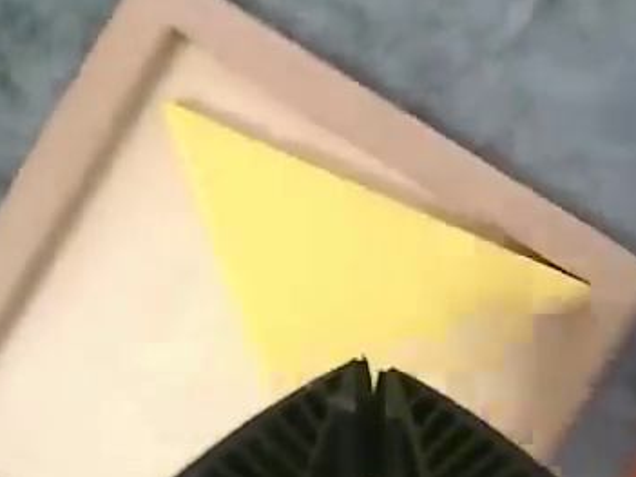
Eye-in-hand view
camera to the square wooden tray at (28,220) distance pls 0.183 metres, roughly.
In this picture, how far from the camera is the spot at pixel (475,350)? 0.172 metres, roughly.
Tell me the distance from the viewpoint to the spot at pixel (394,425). The camera is 0.116 metres from the spot at pixel (394,425).
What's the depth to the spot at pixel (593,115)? About 0.174 metres.
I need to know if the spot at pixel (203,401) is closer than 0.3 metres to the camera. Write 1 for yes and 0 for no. 1
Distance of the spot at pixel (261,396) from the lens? It's roughly 0.181 metres from the lens.
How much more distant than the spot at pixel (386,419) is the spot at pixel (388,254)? It's 0.056 metres deeper.
